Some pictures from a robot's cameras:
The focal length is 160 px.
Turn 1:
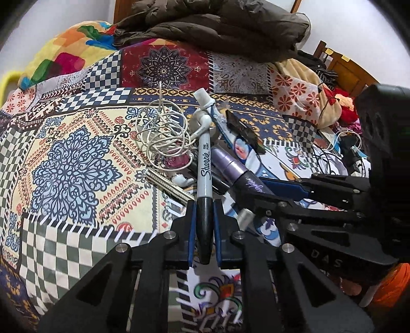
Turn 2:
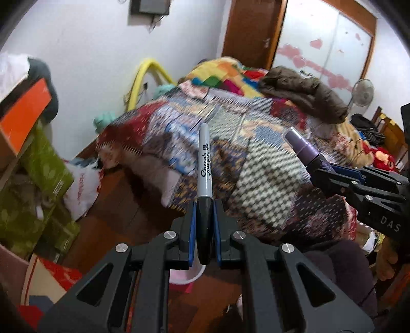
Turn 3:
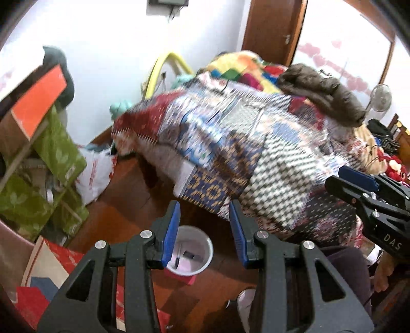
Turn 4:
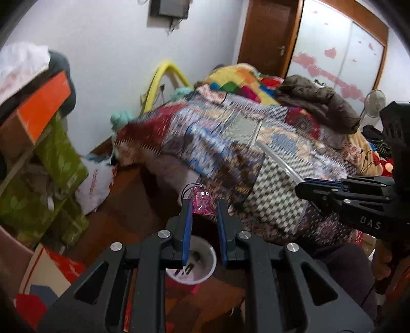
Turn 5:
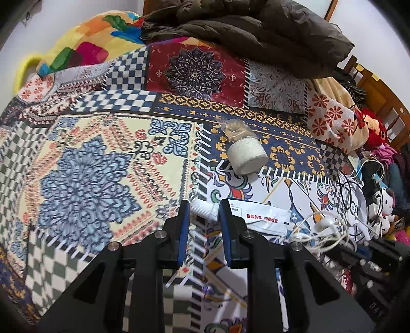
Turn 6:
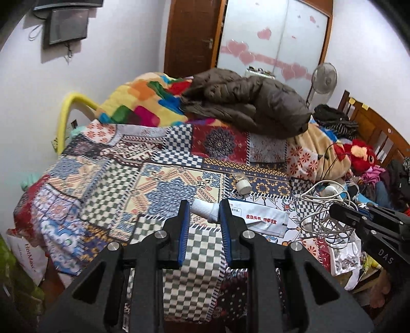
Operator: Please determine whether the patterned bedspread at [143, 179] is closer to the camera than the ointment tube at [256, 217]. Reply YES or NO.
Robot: NO.
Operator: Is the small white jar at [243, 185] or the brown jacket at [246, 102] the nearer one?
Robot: small white jar
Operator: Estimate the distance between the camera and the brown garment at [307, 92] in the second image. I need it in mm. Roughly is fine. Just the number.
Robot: 629
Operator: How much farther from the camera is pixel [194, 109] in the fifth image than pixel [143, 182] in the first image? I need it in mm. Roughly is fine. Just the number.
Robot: 65
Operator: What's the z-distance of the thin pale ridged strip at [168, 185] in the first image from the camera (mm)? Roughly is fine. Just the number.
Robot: 144
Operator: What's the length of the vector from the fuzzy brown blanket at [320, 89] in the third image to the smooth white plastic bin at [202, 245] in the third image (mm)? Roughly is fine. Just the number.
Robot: 936
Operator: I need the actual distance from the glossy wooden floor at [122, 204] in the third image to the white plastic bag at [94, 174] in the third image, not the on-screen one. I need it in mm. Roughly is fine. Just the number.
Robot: 228
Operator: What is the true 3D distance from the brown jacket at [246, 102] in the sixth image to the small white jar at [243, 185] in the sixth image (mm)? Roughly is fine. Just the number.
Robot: 313
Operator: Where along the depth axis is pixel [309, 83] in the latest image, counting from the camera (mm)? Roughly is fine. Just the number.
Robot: 1729
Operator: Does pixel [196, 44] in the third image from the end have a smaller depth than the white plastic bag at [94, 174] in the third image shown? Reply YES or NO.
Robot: NO.
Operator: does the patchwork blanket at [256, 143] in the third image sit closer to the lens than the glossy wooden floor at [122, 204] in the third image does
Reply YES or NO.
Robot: YES.
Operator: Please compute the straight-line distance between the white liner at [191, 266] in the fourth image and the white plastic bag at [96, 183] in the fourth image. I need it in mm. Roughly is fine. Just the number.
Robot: 635
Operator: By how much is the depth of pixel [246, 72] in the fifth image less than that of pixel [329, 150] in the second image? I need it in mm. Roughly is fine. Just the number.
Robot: 282
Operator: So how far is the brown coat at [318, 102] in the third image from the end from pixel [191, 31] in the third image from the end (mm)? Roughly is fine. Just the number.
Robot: 1407
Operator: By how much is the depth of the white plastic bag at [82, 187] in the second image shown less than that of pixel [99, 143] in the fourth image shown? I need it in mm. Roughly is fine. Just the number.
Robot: 319
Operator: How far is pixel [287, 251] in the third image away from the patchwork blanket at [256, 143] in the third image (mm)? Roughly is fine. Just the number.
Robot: 415
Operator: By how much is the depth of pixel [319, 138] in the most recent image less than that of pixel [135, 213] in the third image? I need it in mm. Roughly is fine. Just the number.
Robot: 130
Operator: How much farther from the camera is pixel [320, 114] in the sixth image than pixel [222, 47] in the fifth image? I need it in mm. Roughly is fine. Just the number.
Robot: 828
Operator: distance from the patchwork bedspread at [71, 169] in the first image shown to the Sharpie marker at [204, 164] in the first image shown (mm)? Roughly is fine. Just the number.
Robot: 148
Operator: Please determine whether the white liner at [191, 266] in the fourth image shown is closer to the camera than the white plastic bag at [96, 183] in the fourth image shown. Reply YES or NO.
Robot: YES.
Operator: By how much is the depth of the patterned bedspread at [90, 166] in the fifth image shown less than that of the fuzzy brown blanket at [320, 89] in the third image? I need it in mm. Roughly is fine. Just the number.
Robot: 440
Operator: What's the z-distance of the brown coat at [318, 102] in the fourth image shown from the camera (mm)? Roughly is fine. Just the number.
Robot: 633
